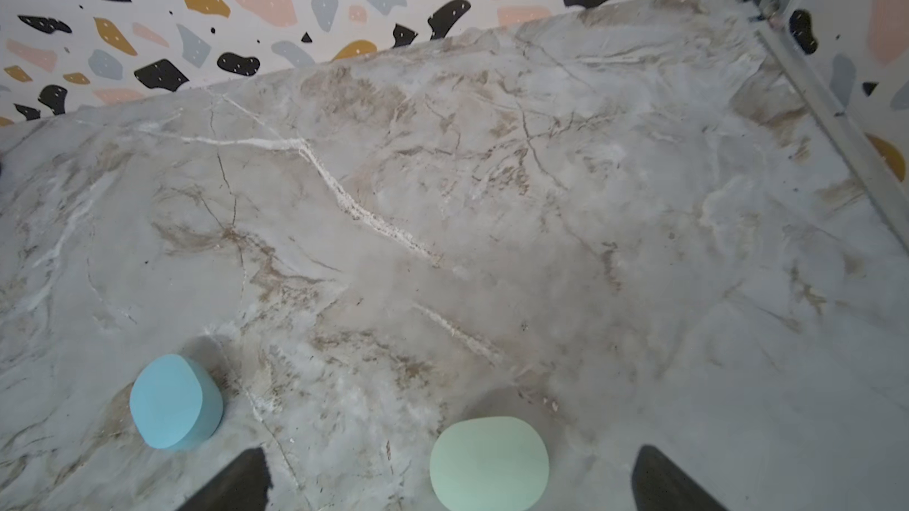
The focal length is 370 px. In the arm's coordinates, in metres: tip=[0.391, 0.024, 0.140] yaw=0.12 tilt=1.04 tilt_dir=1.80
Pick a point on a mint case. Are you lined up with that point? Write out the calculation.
Mint case: at (489, 465)
Where the gripper would land, going straight down: (491, 487)
Offset right in the image ≈ -0.001 m
Offset up in the image ≈ 0.009 m
Image right, in the arm's axes = (cos(yaw), sin(yaw)) = (cos(0.12), sin(0.12)) = (0.993, 0.120)
Image up, in the arm's axes = (-sin(yaw), cos(yaw)) = (-0.120, 0.993)
Move = offset right × image right + offset up × image up = -0.001 × (0.993, 0.120) + 0.009 × (-0.120, 0.993) = (-0.002, 0.009) m
New position = tip + move = (0.391, 0.024) + (-0.002, 0.009) = (0.389, 0.033) m
Distance to move = √((-0.002)² + 0.009²) = 0.009 m
Lined up (within 0.02 m)? 0.009 < 0.02, so yes
